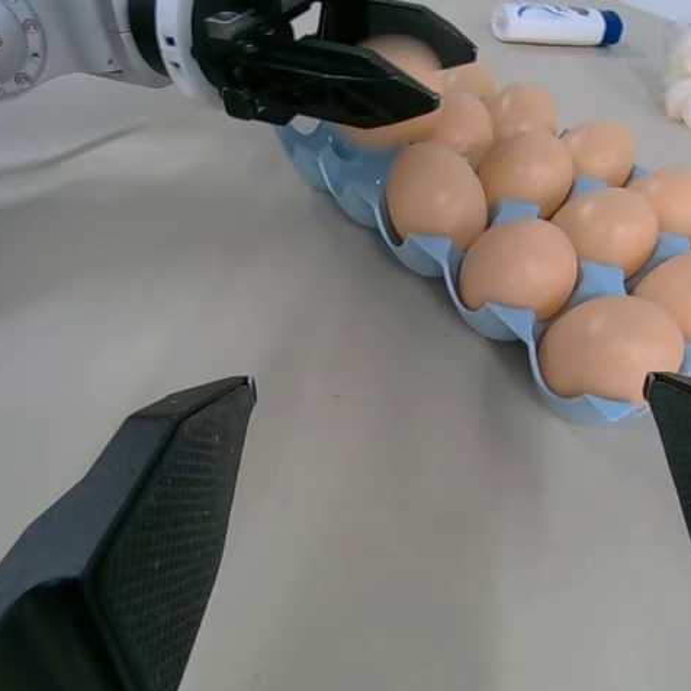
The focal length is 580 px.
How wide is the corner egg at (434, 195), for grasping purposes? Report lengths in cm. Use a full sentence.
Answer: To grasp the corner egg at (434, 195), the gripper must open about 4.2 centimetres.
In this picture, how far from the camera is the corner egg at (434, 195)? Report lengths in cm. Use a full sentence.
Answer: Looking through the camera, the corner egg at (434, 195) is about 23.8 centimetres away.
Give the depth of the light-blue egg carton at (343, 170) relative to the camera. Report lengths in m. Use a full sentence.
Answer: The light-blue egg carton at (343, 170) is at a depth of 0.272 metres.
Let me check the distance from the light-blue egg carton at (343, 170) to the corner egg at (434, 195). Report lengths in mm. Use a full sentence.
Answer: The vector from the light-blue egg carton at (343, 170) to the corner egg at (434, 195) has a length of 59 millimetres.
